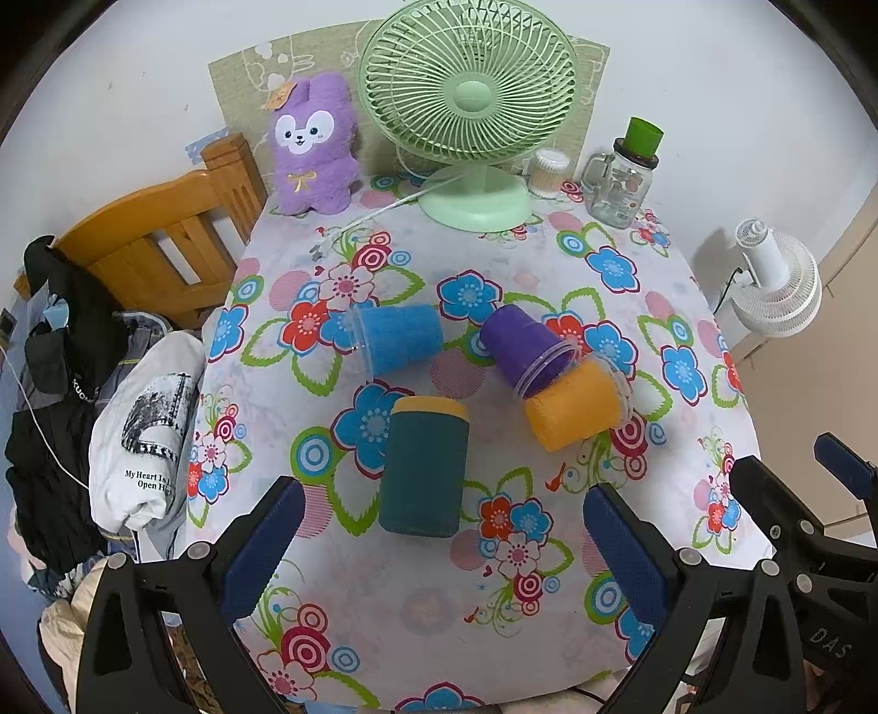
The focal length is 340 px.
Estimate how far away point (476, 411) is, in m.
0.327
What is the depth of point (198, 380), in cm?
49.9
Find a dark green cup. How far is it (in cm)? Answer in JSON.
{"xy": [425, 473], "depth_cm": 25.1}
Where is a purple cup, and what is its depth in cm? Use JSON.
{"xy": [524, 344], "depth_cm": 29.0}
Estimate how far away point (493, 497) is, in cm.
29.2
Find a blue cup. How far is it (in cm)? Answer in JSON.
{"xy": [400, 338], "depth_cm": 29.9}
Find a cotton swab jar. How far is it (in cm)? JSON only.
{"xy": [549, 173], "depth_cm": 43.9}
